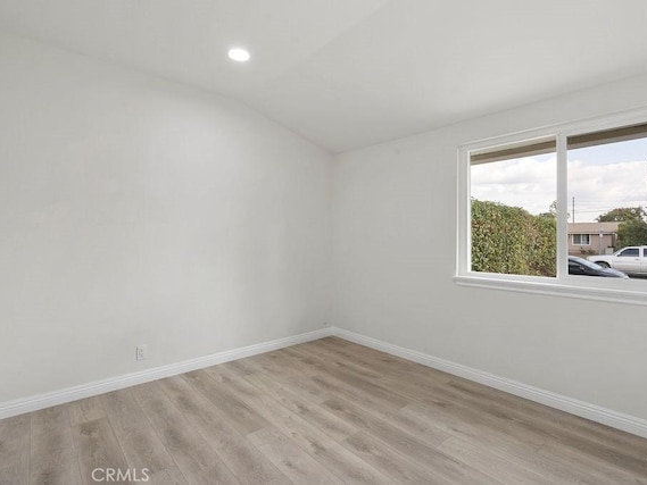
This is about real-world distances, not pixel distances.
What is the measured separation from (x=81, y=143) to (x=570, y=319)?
3.84 meters

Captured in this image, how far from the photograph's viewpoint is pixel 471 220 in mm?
3192

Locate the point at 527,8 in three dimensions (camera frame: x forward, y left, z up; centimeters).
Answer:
(189, -110, 127)

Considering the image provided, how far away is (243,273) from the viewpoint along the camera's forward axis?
360cm

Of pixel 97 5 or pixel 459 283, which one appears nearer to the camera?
pixel 97 5

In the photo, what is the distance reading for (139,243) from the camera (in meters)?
2.96

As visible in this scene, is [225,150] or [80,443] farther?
[225,150]

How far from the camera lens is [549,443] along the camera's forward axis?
6.88 ft

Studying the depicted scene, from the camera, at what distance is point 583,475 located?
1.83m

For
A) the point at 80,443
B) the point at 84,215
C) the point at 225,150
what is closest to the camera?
the point at 80,443

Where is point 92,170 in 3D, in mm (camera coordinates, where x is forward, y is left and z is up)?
(2736, 1803, 559)

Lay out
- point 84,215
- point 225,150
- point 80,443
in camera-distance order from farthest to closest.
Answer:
point 225,150 > point 84,215 > point 80,443

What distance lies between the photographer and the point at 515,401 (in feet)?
8.59

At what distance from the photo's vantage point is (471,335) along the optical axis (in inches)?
119

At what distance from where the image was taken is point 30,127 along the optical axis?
250 cm

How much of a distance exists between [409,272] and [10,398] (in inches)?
131

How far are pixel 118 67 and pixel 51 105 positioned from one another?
604 mm

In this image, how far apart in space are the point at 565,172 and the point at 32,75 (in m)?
3.96

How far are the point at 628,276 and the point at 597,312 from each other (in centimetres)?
32

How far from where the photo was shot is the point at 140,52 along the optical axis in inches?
107

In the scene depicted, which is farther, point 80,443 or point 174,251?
point 174,251

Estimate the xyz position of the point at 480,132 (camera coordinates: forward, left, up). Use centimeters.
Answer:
(297, -134, 94)

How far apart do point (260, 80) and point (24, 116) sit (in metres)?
1.76
